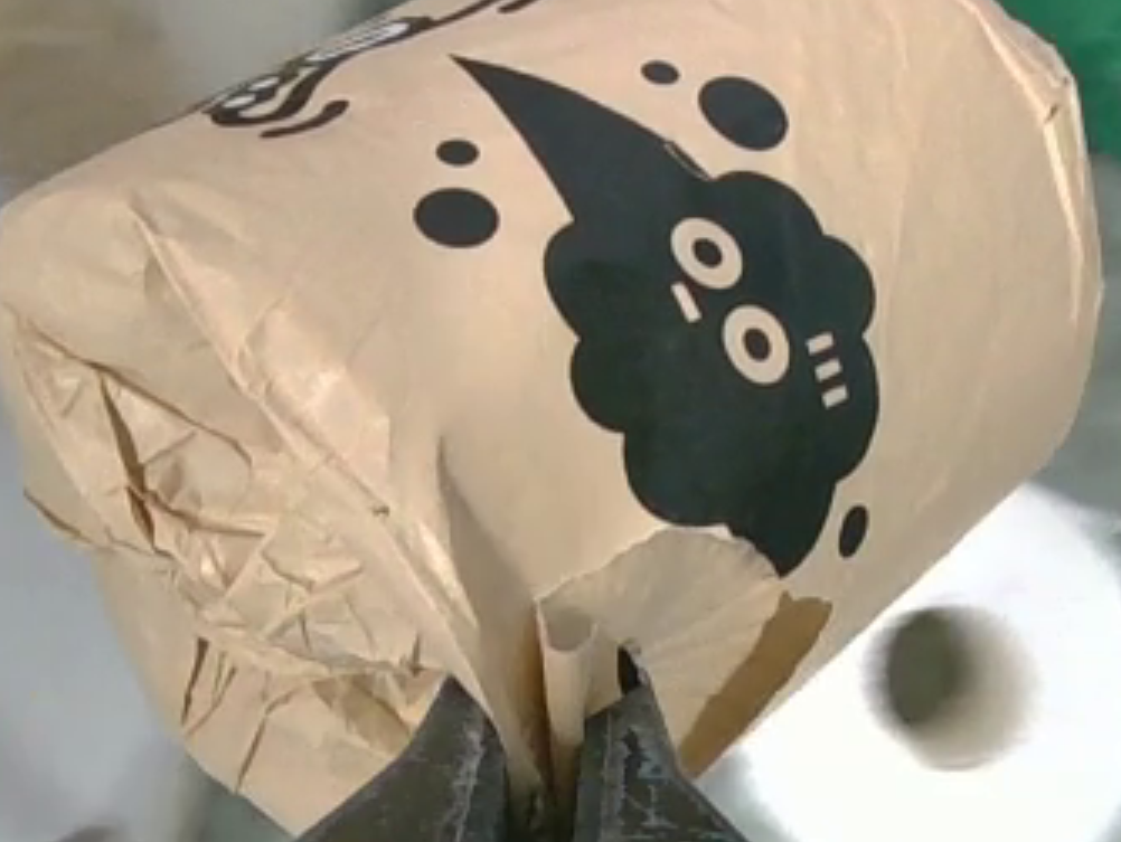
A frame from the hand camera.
To get the printed tan roll at (632, 296) over to the plain white roll at (877, 816), would it have to go right or left in the image? Answer in JSON.

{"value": "right"}

is the printed tan roll at (632, 296) farther from the camera than the plain white roll at (877, 816) or closer? one word please
Answer in JSON.

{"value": "closer"}

To land on the printed tan roll at (632, 296), should the plain white roll at (877, 816) move up or down on screen? Answer in JSON.

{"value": "up"}

Check this for me: is the printed tan roll at (632, 296) narrower than 12 centimetres? Answer in JSON.

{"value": true}

